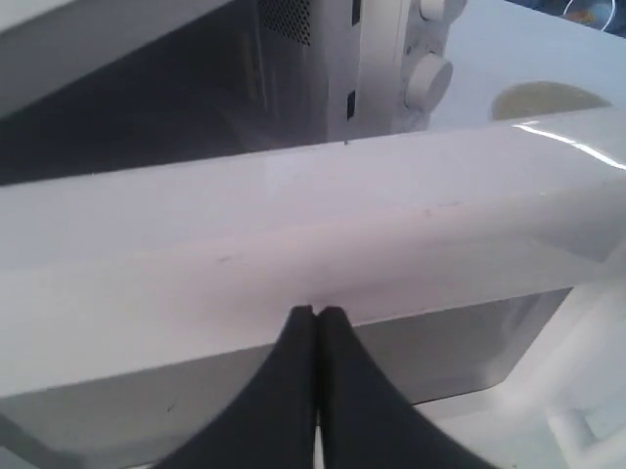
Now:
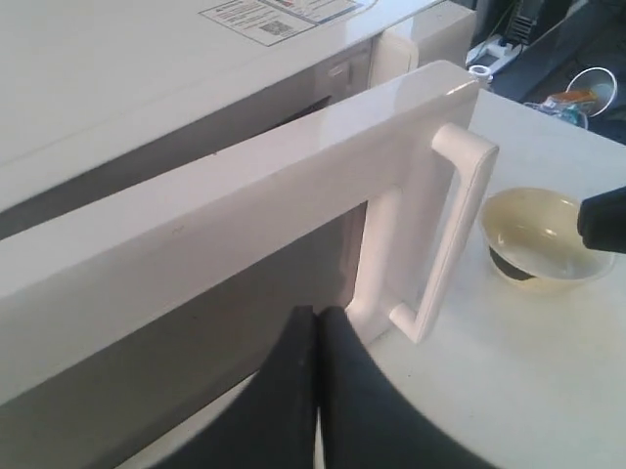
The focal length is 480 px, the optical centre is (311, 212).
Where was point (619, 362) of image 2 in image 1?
out of view
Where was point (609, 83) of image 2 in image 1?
[608, 3]
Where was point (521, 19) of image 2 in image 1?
out of view
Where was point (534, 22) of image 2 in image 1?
out of view
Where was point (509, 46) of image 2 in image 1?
out of view
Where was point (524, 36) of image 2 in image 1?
out of view
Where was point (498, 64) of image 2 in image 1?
out of view
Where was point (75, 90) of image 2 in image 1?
out of view
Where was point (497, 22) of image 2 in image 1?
out of view
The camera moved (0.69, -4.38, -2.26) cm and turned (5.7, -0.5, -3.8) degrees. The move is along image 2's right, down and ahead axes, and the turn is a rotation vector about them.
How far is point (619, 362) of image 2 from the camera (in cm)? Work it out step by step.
Match in image 1: out of view, so can't triangulate
Depth by eye: about 42.0 cm
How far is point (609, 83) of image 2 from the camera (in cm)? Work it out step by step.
Match in image 1: (608, 3)
Lens distortion: small
Without the rotation = (608, 3) rotated by (-5.7, 0.5, 3.8) degrees = (615, 76)
Shift in y = 76 - 83 = -7 px, too small to triangulate
Depth by eye: about 219.5 cm
